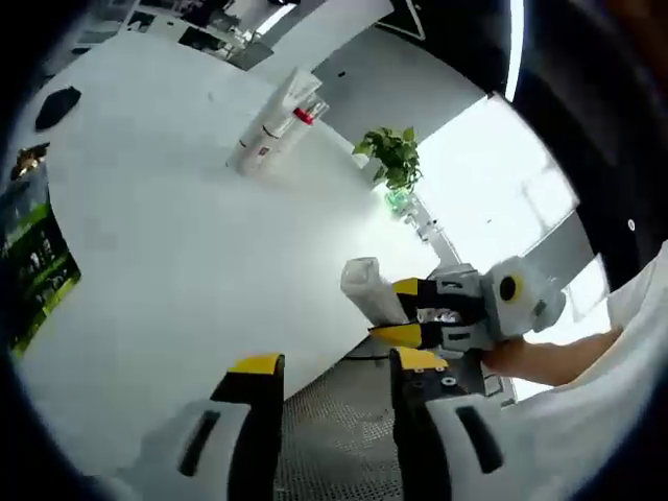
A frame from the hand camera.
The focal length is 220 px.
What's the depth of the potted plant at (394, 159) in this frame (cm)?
Around 106.0 centimeters
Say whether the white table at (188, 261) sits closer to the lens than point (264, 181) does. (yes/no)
Yes
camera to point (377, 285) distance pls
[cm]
Around 15.6 centimeters
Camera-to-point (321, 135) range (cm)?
Around 100.7 centimeters
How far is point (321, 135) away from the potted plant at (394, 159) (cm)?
Around 39.3 centimeters
